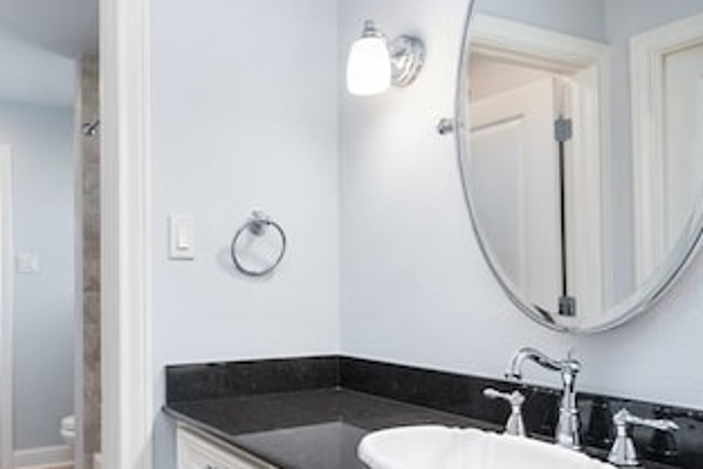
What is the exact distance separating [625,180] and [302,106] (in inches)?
34.9

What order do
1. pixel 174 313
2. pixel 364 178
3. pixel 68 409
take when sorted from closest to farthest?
pixel 174 313 → pixel 364 178 → pixel 68 409

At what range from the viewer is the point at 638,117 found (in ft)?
4.27

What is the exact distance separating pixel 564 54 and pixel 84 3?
6.34 ft

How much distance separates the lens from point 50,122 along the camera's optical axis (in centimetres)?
367

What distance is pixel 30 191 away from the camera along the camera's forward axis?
3.56 m

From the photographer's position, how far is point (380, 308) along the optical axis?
5.77 ft

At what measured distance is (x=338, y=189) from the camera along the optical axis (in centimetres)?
191

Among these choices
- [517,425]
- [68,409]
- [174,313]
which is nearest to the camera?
[517,425]

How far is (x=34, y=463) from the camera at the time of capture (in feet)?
11.1

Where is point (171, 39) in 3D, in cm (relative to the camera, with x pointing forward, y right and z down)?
(158, -48, -51)

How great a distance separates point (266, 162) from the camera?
5.76ft

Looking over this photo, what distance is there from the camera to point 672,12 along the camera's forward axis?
1.27 m

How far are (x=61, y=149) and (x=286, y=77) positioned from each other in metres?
2.53

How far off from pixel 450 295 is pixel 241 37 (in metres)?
0.89

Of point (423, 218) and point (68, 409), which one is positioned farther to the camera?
point (68, 409)

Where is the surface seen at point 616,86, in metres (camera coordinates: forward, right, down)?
(1.34, 0.48, -0.27)

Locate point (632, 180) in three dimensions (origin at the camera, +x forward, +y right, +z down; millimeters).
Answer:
(1297, 492, -93)

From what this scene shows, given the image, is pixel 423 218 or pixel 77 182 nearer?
pixel 423 218

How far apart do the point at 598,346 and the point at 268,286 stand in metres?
0.81

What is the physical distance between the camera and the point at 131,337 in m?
1.44

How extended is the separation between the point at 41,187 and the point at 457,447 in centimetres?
325

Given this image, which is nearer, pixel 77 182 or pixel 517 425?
pixel 517 425
